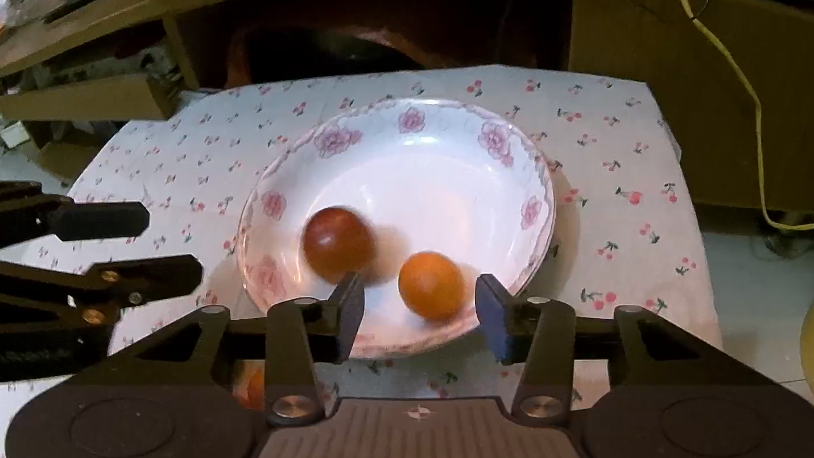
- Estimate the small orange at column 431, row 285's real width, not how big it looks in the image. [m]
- about 0.031 meters
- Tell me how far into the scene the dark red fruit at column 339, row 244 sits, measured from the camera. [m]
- about 0.215 meters
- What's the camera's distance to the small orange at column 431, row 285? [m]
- about 0.189 meters
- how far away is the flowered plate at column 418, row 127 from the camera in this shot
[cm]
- about 28.9 centimeters
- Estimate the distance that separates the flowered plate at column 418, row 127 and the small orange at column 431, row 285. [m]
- about 0.131 meters
